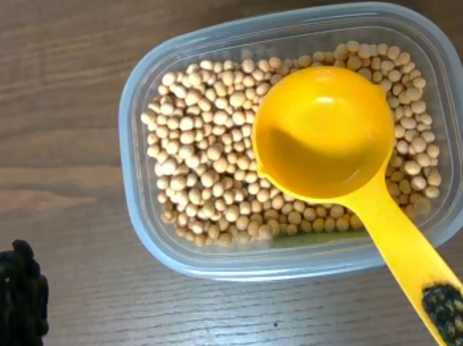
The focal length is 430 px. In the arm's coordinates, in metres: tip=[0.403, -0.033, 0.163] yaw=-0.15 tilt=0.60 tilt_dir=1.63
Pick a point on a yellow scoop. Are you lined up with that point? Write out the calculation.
Yellow scoop: pixel (324, 121)
Spot straight below the gripper: (276, 230)
Error right in the picture: about 0.024 m
Error up in the picture: about 0.053 m
Picture right, in the arm's axes = (cos(yaw), sin(yaw)) = (cos(-0.15), sin(-0.15)) = (0.989, -0.149)
Picture up, in the arm's axes = (-sin(yaw), cos(yaw)) = (0.149, 0.989)
Move = error right * picture right + error up * picture up = 0.024 * (0.989, -0.149) + 0.053 * (0.149, 0.989) = (0.032, 0.049) m
New position = tip + move = (0.403, -0.033) + (0.032, 0.049) = (0.435, 0.016) m
Length of the move = sqrt(0.032^2 + 0.049^2) = 0.059 m
Lined up (within 0.02 m)? 0.059 >= 0.02, so no
